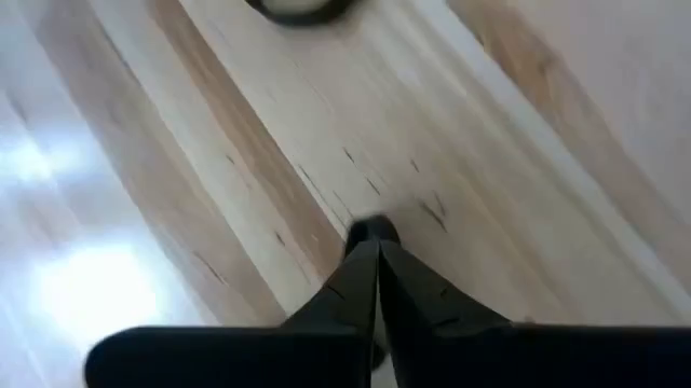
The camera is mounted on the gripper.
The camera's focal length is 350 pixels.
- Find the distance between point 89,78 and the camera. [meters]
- 0.192 m
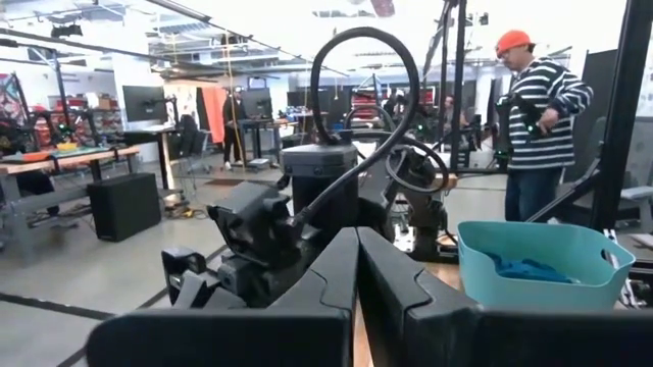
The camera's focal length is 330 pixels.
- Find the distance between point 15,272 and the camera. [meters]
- 2.674 m
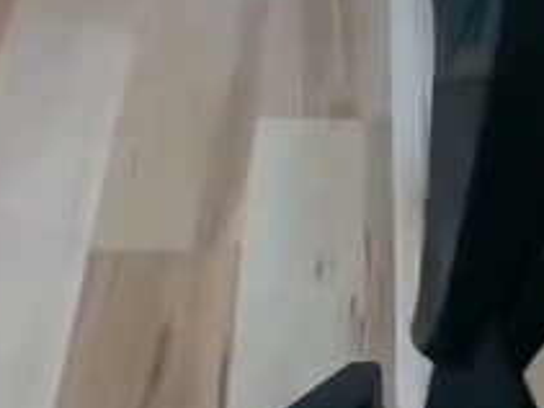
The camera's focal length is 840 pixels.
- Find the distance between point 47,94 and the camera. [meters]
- 0.295 m
